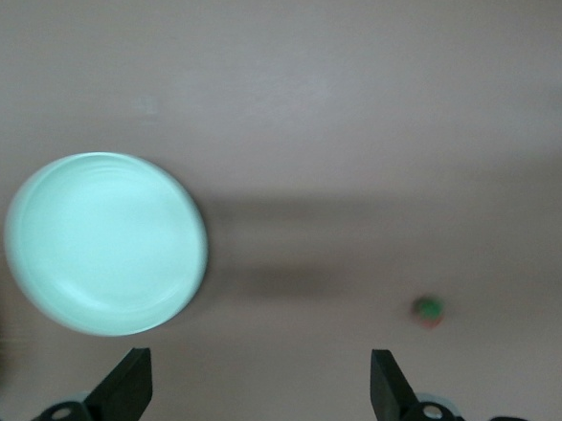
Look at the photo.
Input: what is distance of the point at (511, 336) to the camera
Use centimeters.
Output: About 44.4 cm from the camera.
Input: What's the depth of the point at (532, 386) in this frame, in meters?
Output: The point at (532, 386) sits about 0.456 m away.
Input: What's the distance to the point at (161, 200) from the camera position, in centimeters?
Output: Roughly 40.1 cm from the viewpoint.
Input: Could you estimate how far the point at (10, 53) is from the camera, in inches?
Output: Approximately 15.0 in.
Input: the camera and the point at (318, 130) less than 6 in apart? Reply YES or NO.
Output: NO
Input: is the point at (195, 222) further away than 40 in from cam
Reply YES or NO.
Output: NO
